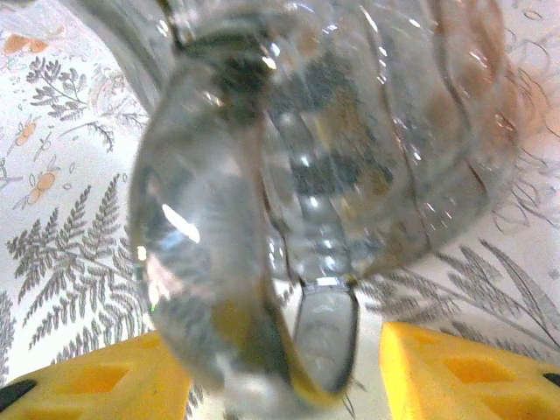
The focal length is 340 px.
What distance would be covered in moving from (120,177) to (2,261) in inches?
2.96

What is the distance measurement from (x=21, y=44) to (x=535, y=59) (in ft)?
1.19

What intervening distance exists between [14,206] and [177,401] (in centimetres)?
17.2

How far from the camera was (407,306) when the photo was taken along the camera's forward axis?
0.10m

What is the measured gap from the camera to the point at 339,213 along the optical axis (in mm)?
83

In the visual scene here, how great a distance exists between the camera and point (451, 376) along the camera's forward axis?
0.207ft

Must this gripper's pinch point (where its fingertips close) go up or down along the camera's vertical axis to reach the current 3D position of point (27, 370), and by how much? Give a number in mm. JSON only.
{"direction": "down", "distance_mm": 29}

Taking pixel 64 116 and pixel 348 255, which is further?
pixel 64 116

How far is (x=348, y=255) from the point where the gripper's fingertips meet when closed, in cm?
2.9

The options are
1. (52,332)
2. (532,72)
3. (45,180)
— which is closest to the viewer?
(532,72)

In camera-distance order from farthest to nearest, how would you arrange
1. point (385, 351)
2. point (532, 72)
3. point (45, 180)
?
point (45, 180) → point (532, 72) → point (385, 351)

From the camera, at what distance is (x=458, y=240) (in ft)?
0.34

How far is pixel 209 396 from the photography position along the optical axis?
0.11 m

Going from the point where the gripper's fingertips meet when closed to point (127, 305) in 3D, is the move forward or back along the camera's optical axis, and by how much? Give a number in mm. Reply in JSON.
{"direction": "forward", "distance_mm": 40}

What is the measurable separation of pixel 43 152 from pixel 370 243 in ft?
0.67

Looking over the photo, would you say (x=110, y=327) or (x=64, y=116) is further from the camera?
(x=64, y=116)

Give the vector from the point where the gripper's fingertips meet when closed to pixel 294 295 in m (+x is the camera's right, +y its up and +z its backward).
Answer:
(0.003, 0.008, -0.019)

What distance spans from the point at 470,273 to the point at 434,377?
0.146ft

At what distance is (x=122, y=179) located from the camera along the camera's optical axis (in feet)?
0.55

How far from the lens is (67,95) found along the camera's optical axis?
22.1cm

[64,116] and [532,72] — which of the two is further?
[64,116]

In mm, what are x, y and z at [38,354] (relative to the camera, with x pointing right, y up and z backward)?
(-99, -59, -138)

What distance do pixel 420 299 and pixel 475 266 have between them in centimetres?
1.8

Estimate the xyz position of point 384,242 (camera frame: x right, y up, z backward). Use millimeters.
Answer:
(27, -9, -92)

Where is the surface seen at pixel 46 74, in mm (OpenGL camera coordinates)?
(-171, 98, -244)

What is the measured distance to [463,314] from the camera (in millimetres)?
94

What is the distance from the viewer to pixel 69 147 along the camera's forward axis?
0.19 m
